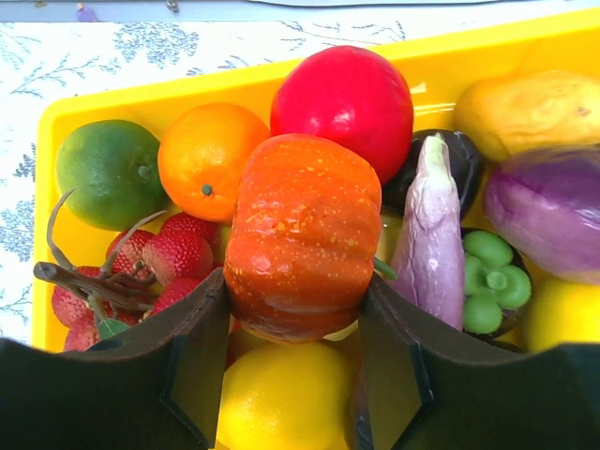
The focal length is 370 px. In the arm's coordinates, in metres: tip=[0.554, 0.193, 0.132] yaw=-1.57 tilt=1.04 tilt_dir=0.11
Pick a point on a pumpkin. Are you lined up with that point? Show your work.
Pumpkin: at (301, 250)
Going straight down, the gripper lands at: (296, 276)
Gap right in the image ~ 0.008 m
Gap up in the image ~ 0.006 m
Image right, in the arm's axes = (cos(yaw), sin(yaw)) = (cos(-1.57), sin(-1.57)) = (0.001, -1.000)
Image up, in the arm's axes = (-sin(yaw), cos(yaw)) = (1.000, 0.001)
Move = gap right * image right + gap up * image up = 0.008 * (0.001, -1.000) + 0.006 * (1.000, 0.001) = (0.006, -0.008) m
New position = tip + move = (0.554, 0.193) + (0.006, -0.008) = (0.560, 0.185) m
Length of the move = sqrt(0.006**2 + (-0.008)**2) = 0.010 m
Lined up (within 0.02 m)? 0.010 < 0.02, so yes
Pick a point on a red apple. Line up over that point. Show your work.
Red apple: at (344, 96)
Going straight down, the gripper lands at: (296, 276)
Gap right in the image ~ 0.020 m
Gap up in the image ~ 0.080 m
Image right, in the arm's axes = (cos(yaw), sin(yaw)) = (cos(-1.57), sin(-1.57)) = (0.001, -1.000)
Image up, in the arm's axes = (-sin(yaw), cos(yaw)) = (1.000, 0.001)
Move = gap right * image right + gap up * image up = 0.020 * (0.001, -1.000) + 0.080 * (1.000, 0.001) = (0.080, -0.020) m
New position = tip + move = (0.554, 0.193) + (0.080, -0.020) = (0.634, 0.173) m
Length of the move = sqrt(0.080**2 + (-0.020)**2) = 0.082 m
Already lined up (within 0.02 m)? 0.082 >= 0.02, so no
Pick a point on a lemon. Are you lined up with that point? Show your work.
Lemon: at (286, 393)
Going straight down, the gripper lands at: (296, 276)
Gap right in the image ~ -0.015 m
Gap up in the image ~ -0.060 m
Image right, in the arm's axes = (cos(yaw), sin(yaw)) = (cos(-1.57), sin(-1.57)) = (0.001, -1.000)
Image up, in the arm's axes = (-sin(yaw), cos(yaw)) = (1.000, 0.001)
Move = gap right * image right + gap up * image up = -0.015 * (0.001, -1.000) + (-0.060) * (1.000, 0.001) = (-0.060, 0.015) m
New position = tip + move = (0.554, 0.193) + (-0.060, 0.015) = (0.494, 0.208) m
Length of the move = sqrt((-0.060)**2 + 0.015**2) = 0.062 m
Lined up (within 0.02 m)? 0.062 >= 0.02, so no
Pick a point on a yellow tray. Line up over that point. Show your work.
Yellow tray: at (441, 65)
Going straight down, the gripper lands at: (296, 276)
Gap right in the image ~ 0.073 m
Gap up in the image ~ 0.123 m
Image right, in the arm's axes = (cos(yaw), sin(yaw)) = (cos(-1.57), sin(-1.57)) = (0.001, -1.000)
Image up, in the arm's axes = (-sin(yaw), cos(yaw)) = (1.000, 0.001)
Move = gap right * image right + gap up * image up = 0.073 * (0.001, -1.000) + 0.123 * (1.000, 0.001) = (0.123, -0.073) m
New position = tip + move = (0.554, 0.193) + (0.123, -0.073) = (0.677, 0.120) m
Length of the move = sqrt(0.123**2 + (-0.073)**2) = 0.143 m
Already lined up (within 0.02 m)? 0.143 >= 0.02, so no
